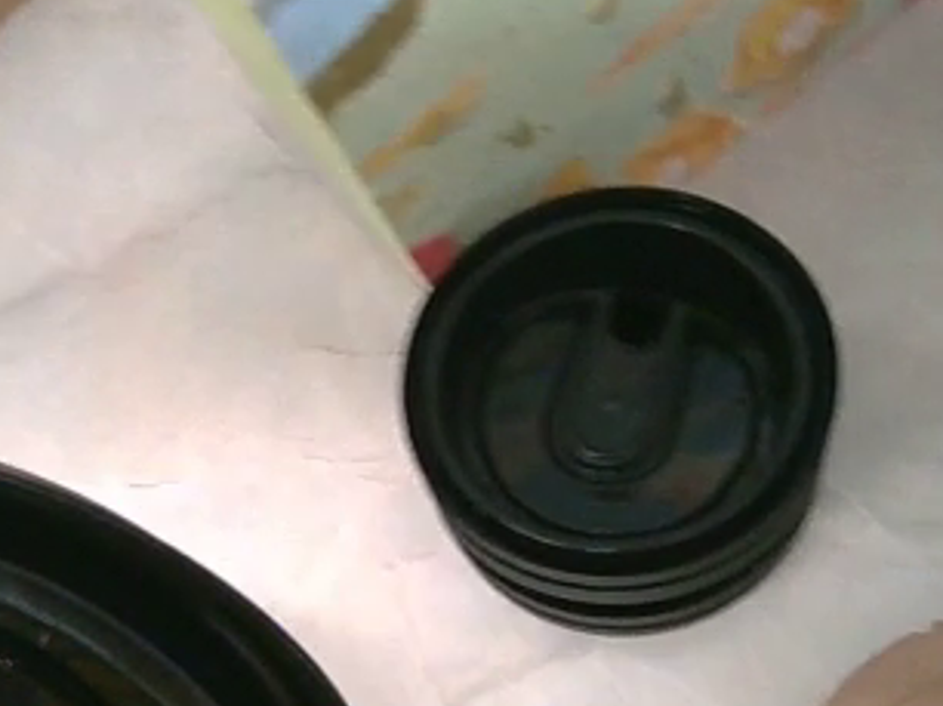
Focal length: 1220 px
the lid at (624, 359) width ... 86 mm.
